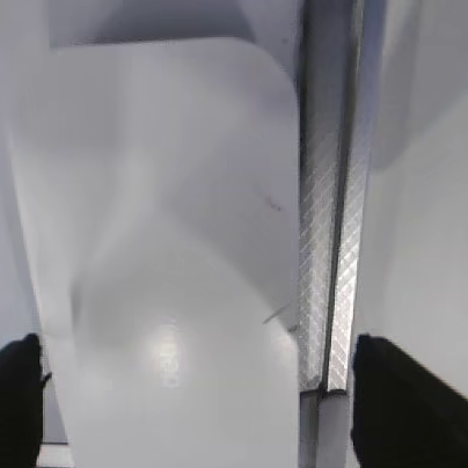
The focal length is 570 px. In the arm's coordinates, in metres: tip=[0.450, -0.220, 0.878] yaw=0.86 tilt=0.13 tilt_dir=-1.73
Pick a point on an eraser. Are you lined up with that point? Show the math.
Eraser: at (169, 279)
Spot straight below the gripper: (198, 340)
Gap right in the image ~ -0.006 m
Gap up in the image ~ 0.015 m
Image right, in the arm's axes = (cos(yaw), sin(yaw)) = (cos(0.86), sin(0.86)) = (0.652, 0.758)
Image up, in the arm's axes = (-sin(yaw), cos(yaw)) = (-0.758, 0.652)
Move = gap right * image right + gap up * image up = -0.006 * (0.652, 0.758) + 0.015 * (-0.758, 0.652) = (-0.015, 0.005) m
Target = tip + move = (0.450, -0.220) + (-0.015, 0.005) = (0.435, -0.215) m
Distance to move = sqrt((-0.015)**2 + 0.005**2) = 0.016 m
Lined up (within 0.02 m)? 0.016 < 0.02, so yes
